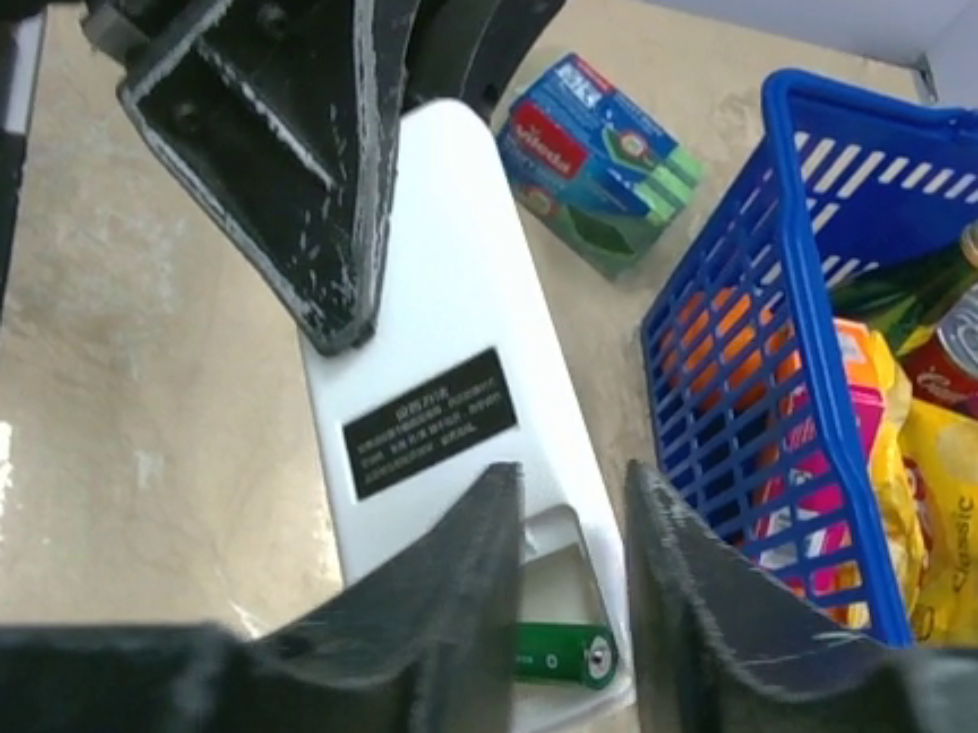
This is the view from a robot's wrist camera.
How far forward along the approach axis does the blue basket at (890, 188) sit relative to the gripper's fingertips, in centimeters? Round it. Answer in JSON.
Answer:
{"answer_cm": 31}
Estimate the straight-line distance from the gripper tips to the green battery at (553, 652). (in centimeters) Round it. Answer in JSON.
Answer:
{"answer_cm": 3}
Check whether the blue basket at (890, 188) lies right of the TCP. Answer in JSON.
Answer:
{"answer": true}
